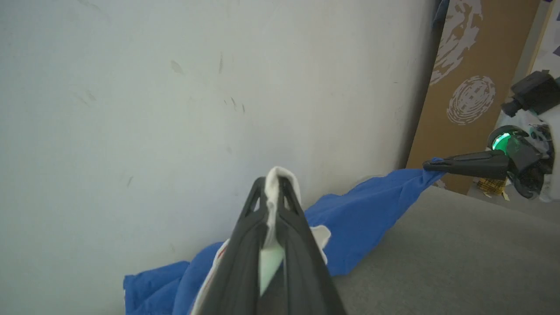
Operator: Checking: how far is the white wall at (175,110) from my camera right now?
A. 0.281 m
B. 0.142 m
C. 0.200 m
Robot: A. 0.281 m
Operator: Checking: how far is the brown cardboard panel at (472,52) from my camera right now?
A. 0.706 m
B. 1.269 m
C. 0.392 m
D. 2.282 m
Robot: A. 0.706 m
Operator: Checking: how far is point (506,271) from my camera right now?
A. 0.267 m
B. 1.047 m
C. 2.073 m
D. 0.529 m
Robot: A. 0.267 m
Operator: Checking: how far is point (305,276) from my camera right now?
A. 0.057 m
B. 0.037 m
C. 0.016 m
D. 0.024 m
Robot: A. 0.057 m
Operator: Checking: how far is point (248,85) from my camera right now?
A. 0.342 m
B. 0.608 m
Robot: A. 0.342 m
